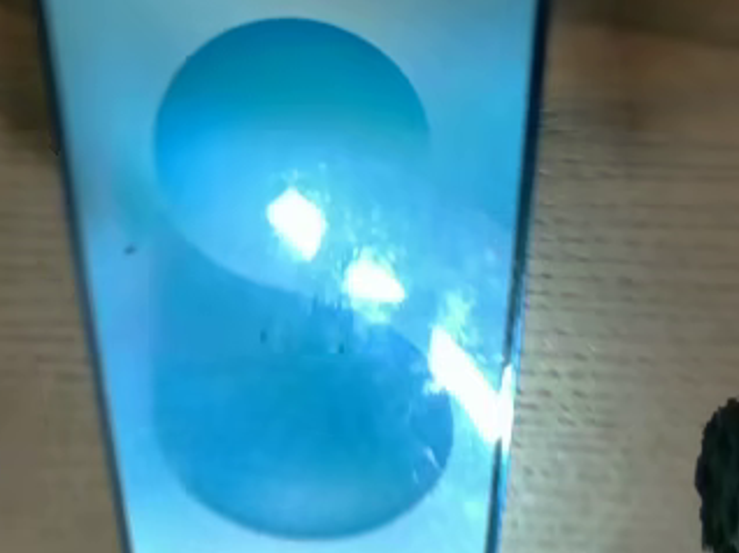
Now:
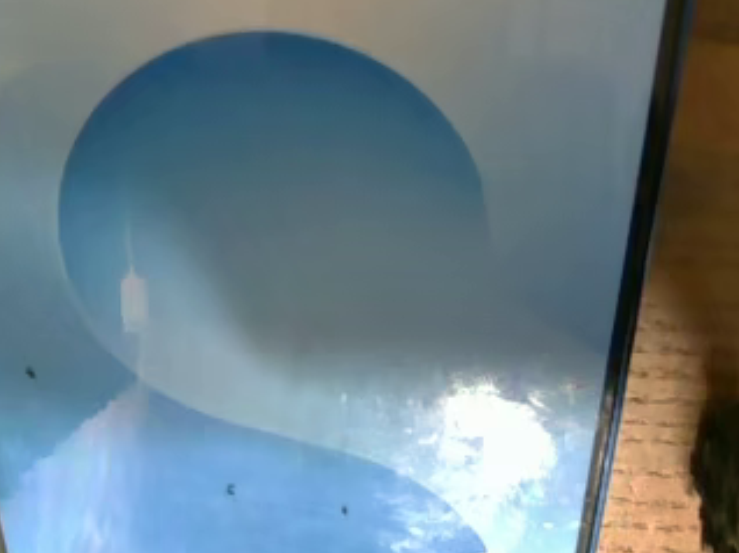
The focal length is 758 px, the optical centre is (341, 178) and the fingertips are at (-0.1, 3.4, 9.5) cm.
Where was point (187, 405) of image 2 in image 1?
[233, 272]
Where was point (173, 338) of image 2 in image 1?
[222, 222]
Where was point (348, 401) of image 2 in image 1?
[342, 267]
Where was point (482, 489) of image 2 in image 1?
[435, 331]
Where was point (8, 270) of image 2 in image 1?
[121, 179]
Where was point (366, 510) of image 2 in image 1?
[356, 350]
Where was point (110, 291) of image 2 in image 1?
[184, 190]
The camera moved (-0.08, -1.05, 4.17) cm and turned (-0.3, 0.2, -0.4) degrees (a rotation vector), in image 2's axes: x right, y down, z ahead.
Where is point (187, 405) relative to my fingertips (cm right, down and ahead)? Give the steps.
Same point in image 1: (233, 272)
Lens distortion: small
Without the rotation = (233, 272) rotated by (0.3, -0.2, 0.4) degrees = (230, 267)
Disparity in y = 267 - 405 = -138 px
Pixels from centre = 267 - 178 = 89 px
Depth = (focal length · move down - pixels from centre · move ahead) / disparity = (758 · (-1.05) - 89 · 4.17) / (-138) = (-795.9 - 371.13) / (-138) = -1167.03 / (-138) = 8.5 cm
Right of the camera = (x - centre x) · depth / focal length = (187 - 341) · 8.5 / 758 = -1.7 cm
Down from the camera = (y - centre y) · depth / focal length = (405 - 178) · 8.5 / 758 = 2.5 cm
From the fingertips = (right, down, depth) - fingertips = (-1.7, 2.5, 8.5) - (-0.1, 3.4, 9.5) = (-1.6, -0.9, -1.0) cm
Between the fingers? maybe
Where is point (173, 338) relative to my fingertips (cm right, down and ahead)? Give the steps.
Same point in image 1: (222, 222)
Lens distortion: small
Without the rotation = (222, 222) rotated by (0.3, -0.2, 0.4) degrees = (219, 217)
Disparity in y = 217 - 338 = -121 px
Pixels from centre = 217 - 178 = 39 px
Depth = (focal length · move down - pixels from centre · move ahead) / disparity = (758 · (-1.05) - 39 · 4.17) / (-121) = (-795.9 - 162.63) / (-121) = -958.53 / (-121) = 7.9 cm
Right of the camera = (x - centre x) · depth / focal length = (173 - 341) · 7.9 / 758 = -1.8 cm
Down from the camera = (y - centre y) · depth / focal length = (338 - 178) · 7.9 / 758 = 1.7 cm
From the fingertips = (right, down, depth) - fingertips = (-1.8, 1.7, 7.9) - (-0.1, 3.4, 9.5) = (-1.7, -1.7, -1.6) cm
Between the fingers? no
